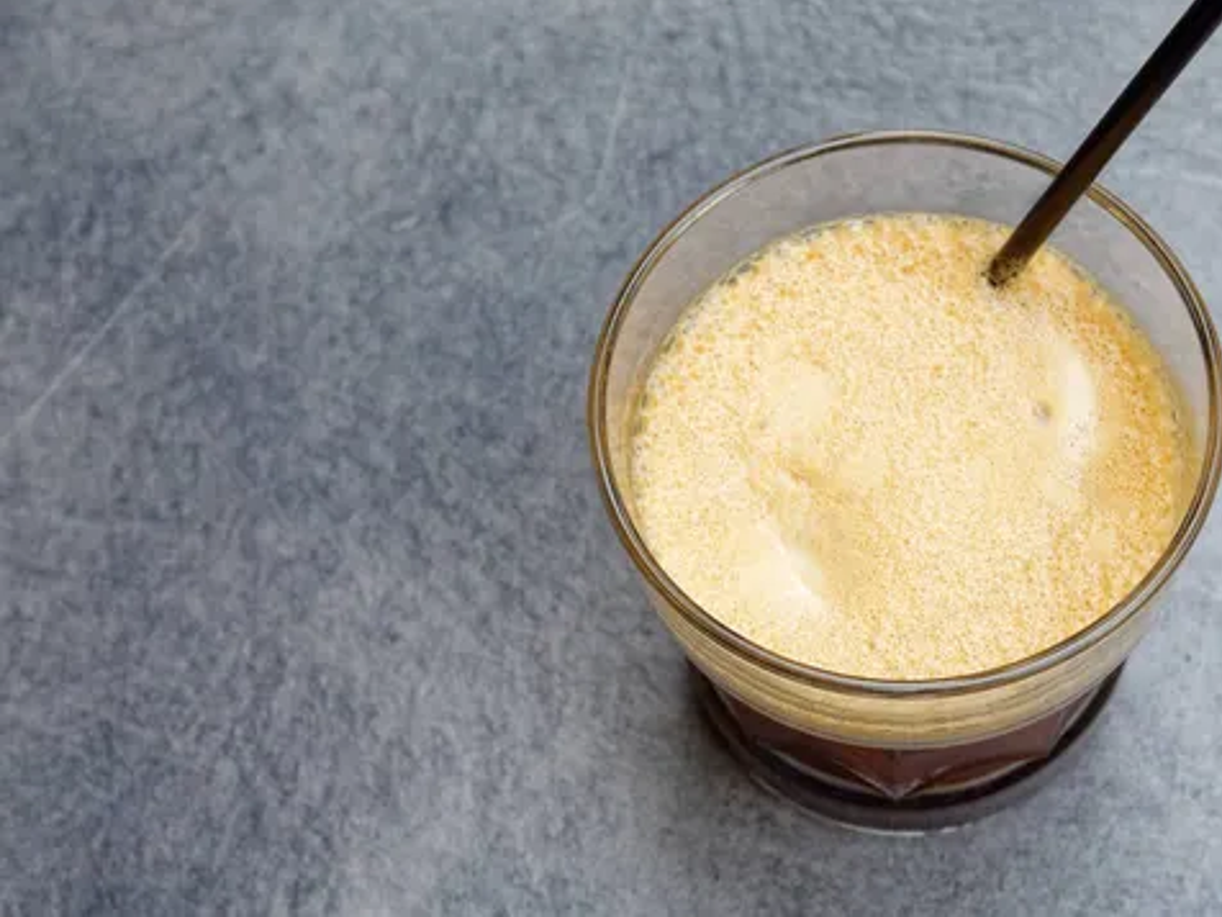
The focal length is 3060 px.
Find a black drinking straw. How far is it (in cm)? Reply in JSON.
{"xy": [1164, 68], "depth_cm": 40.0}
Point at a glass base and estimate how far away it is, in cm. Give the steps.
Pixel: (902, 774)
Endpoints: (727, 748), (1066, 764)
Apparent size = √((1066 − 727)² + (764 − 748)²) = 339 px
True size ≈ 5.1 cm
Distance from the camera = focal length × true size ÷ apparent size = 3060 × 5.1 ÷ 339 = 46.0 cm
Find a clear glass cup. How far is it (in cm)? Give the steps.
Pixel: (897, 717)
Endpoints: (892, 132), (902, 825)
Apparent size = √((902 − 892)² + (825 − 132)²) = 693 px
True size ≈ 10.0 cm
Distance from the camera = focal length × true size ÷ apparent size = 3060 × 10.0 ÷ 693 = 44.2 cm
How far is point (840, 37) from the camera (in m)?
0.528
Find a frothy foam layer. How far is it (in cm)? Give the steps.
Pixel: (910, 453)
Endpoints: (637, 443), (1192, 458)
Apparent size = √((1192 − 637)² + (458 − 443)²) = 555 px
True size ≈ 7.8 cm
Distance from the camera = focal length × true size ÷ apparent size = 3060 × 7.8 ÷ 555 = 43.0 cm
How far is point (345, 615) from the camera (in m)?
0.482
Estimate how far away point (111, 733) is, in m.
0.477
